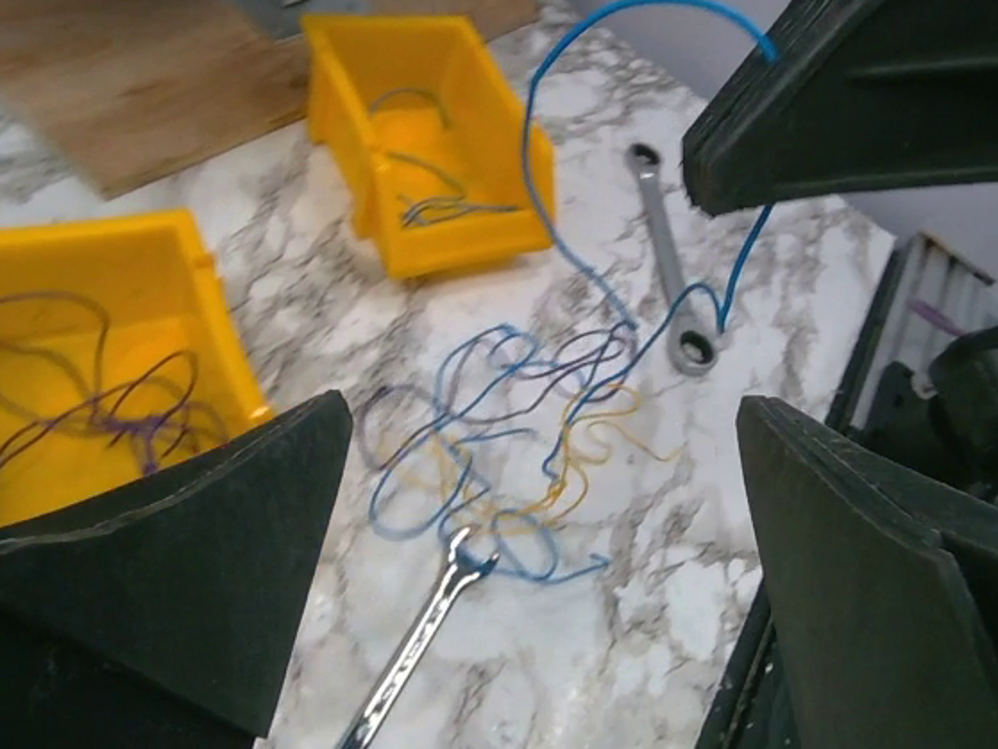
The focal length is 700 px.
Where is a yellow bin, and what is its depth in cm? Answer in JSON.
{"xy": [415, 109], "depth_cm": 54.5}
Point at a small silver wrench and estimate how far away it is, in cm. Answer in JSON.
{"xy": [458, 574], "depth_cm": 36.1}
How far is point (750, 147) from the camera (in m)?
0.141
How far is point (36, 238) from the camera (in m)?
0.300
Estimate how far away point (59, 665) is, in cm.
6.6
